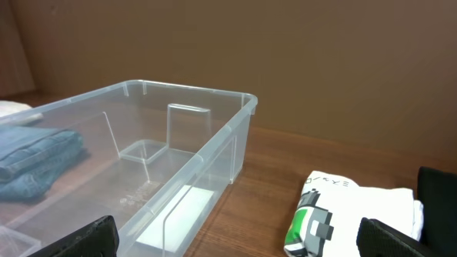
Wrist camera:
the denim horizontal side vs hand ... left
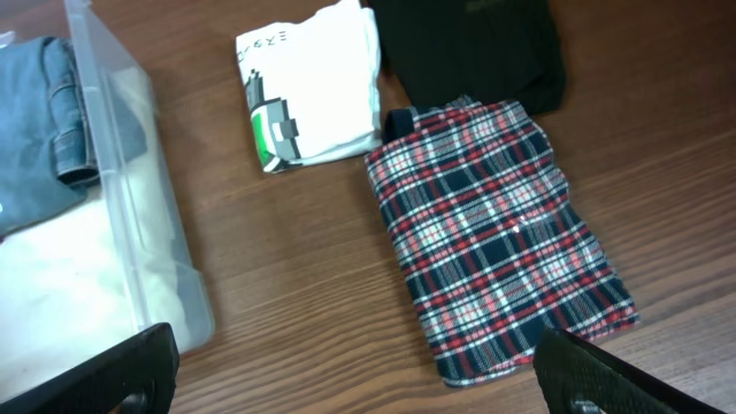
the container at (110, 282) horizontal side vs hand ... left
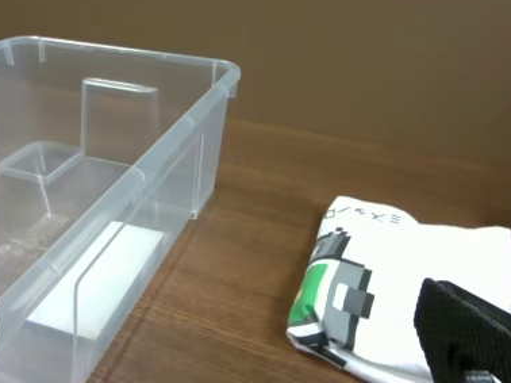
the container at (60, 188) horizontal side vs hand ... left
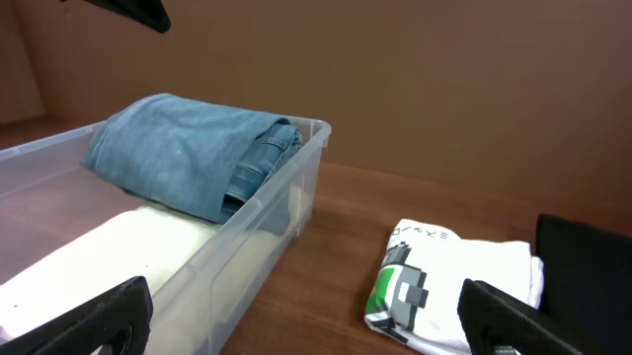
the container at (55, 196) horizontal side vs hand ... left
